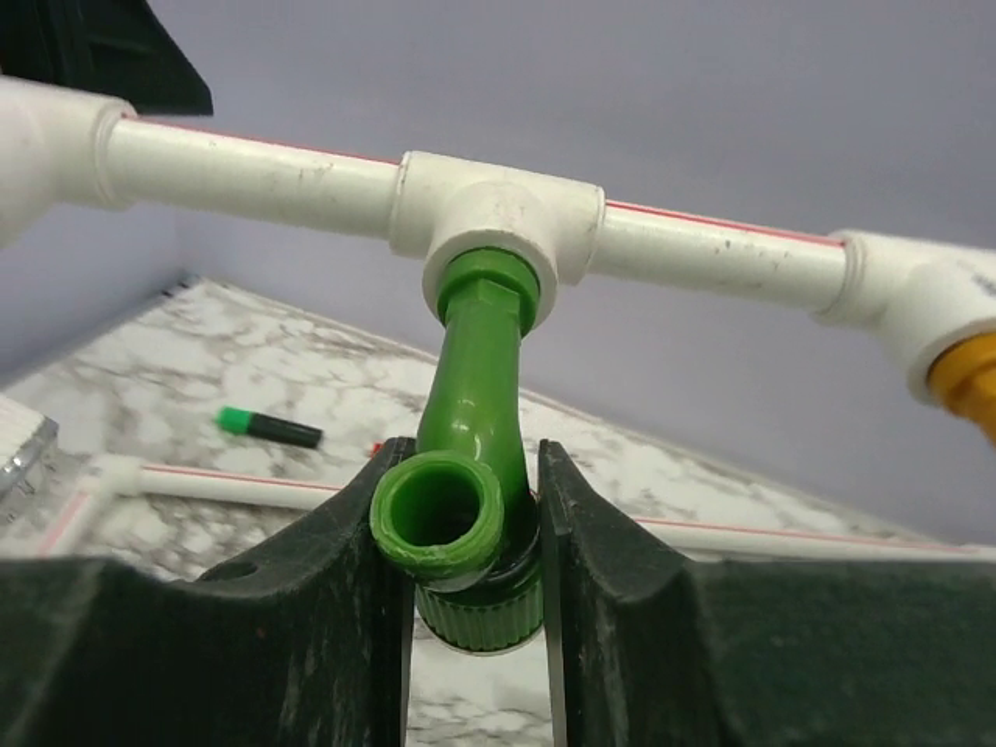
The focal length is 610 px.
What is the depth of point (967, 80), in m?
0.459
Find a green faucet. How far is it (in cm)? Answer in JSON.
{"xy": [455, 517], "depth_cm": 10.6}
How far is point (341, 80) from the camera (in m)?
0.639
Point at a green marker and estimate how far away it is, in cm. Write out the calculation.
Location: (237, 420)
Opposite edges: (217, 417), (321, 438)
Apparent span = √((321 − 217)² + (438 − 417)²) = 106 px
Real span ≈ 10.5 cm
Depth = focal length × real span / apparent span = 610 × 10.5 / 106 = 60.4 cm
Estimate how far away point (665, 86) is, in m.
0.535
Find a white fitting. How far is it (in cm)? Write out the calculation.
Location: (458, 206)
Opposite edges: (391, 225), (589, 261)
Apparent span = √((589 − 391)² + (261 − 225)²) = 201 px
Real span ≈ 6.1 cm
Depth = focal length × real span / apparent span = 610 × 6.1 / 201 = 18.5 cm
